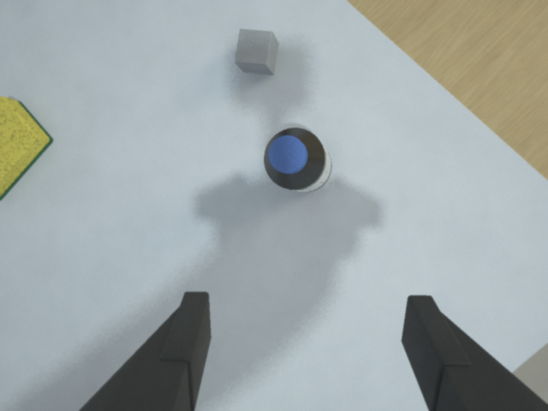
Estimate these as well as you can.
Ranking the bottle at <297, 160> and the cube at <257, 51> by distance from the camera, which comes out farther?
The cube
Estimate the distance from the camera to the sponge at <19, 142>.
496 mm
is the point at <375, 324> closer than 300 mm to the camera
No
How far away does the point at <518, 63> sit from the point where this was shot?
1068 mm
